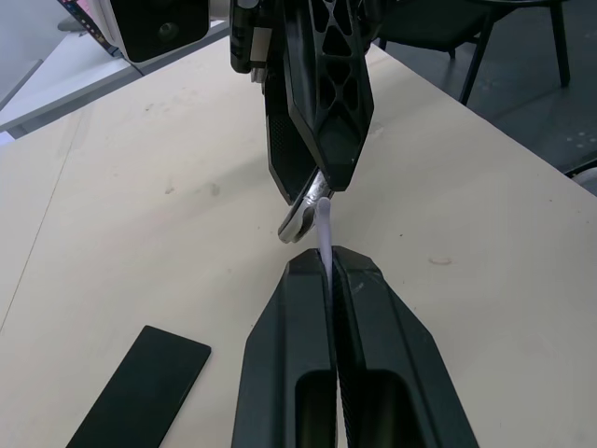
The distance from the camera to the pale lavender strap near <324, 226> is nine centimetres.
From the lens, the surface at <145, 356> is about twenty-two centimetres away.
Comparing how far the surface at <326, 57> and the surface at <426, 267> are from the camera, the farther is the surface at <426, 267>.
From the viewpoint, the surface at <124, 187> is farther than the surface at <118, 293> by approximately eleven centimetres.
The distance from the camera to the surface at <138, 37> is fifteen centimetres.
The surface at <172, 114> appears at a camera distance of forty-eight centimetres.
